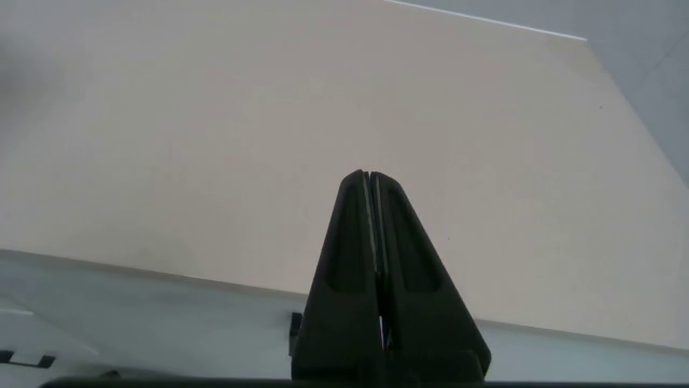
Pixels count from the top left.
From where the camera stands, is the spot at (573, 222) or the spot at (595, 141) closer?
=> Going with the spot at (573, 222).
From where the camera stands, is the spot at (490, 295) or the spot at (601, 148) closer?
=> Going with the spot at (490, 295).
From where the camera stands, is the spot at (310, 155) or the spot at (193, 220) closer?
=> Going with the spot at (193, 220).
